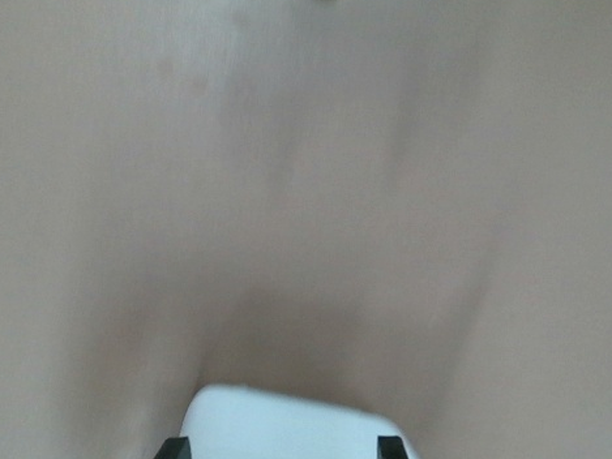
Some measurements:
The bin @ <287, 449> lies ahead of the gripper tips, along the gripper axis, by 9.4 centimeters.
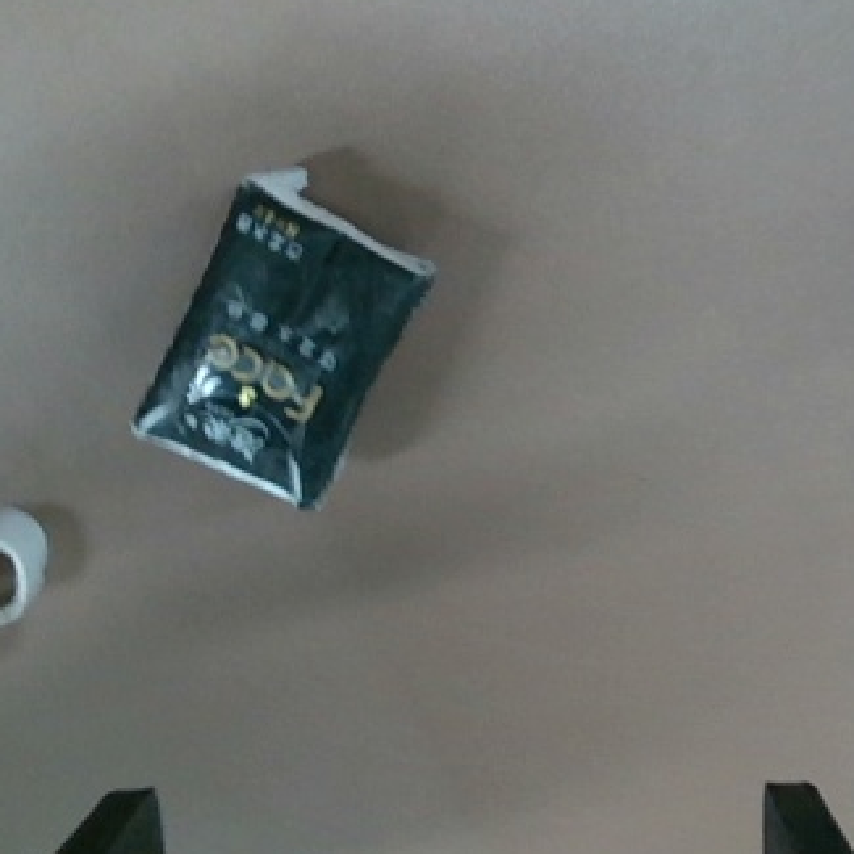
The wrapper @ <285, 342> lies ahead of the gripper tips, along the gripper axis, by 10.6 centimeters.
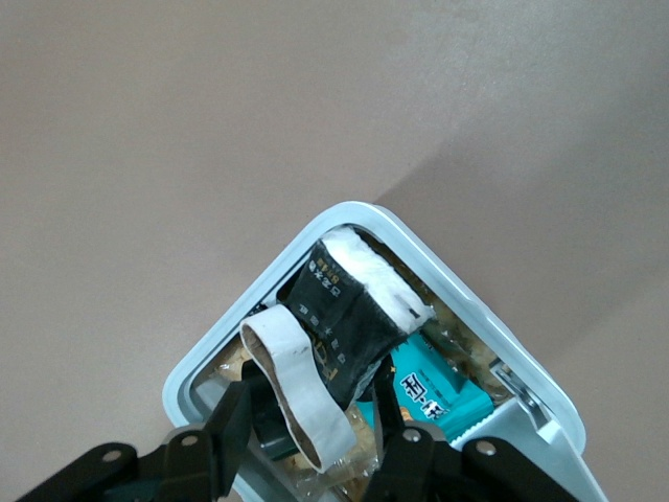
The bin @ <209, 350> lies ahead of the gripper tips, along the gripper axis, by 4.0 centimeters.
